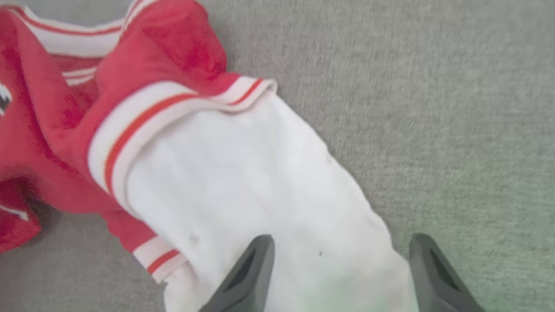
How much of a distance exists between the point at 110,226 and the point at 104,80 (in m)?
0.059

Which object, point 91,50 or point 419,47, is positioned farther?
point 91,50

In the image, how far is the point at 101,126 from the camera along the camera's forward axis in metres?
0.116

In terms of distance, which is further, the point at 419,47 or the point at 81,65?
the point at 81,65

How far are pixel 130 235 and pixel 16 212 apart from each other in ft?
0.200

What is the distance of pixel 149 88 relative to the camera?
0.396ft

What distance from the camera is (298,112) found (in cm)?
15.0

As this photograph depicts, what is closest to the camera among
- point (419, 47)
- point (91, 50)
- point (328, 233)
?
point (328, 233)

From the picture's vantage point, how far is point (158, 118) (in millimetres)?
115

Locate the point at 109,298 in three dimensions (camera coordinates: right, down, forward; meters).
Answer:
(-0.076, 0.065, 0.161)

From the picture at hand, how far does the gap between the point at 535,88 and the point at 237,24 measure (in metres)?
0.140

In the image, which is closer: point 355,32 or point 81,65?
point 355,32

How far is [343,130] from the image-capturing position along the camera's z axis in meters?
0.139

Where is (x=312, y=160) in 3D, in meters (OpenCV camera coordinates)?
(0.013, 0.002, 0.126)

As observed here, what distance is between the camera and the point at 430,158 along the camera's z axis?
12.2 cm

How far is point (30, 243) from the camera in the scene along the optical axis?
0.621 feet

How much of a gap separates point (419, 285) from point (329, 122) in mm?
79

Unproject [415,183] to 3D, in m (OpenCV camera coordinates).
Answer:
(0.052, 0.010, 0.121)

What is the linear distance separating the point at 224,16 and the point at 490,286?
176 millimetres

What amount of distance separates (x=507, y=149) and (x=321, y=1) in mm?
111

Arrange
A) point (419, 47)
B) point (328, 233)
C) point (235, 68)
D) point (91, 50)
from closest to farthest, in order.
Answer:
point (328, 233), point (419, 47), point (235, 68), point (91, 50)

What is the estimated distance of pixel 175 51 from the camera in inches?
6.07

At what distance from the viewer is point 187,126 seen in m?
0.118
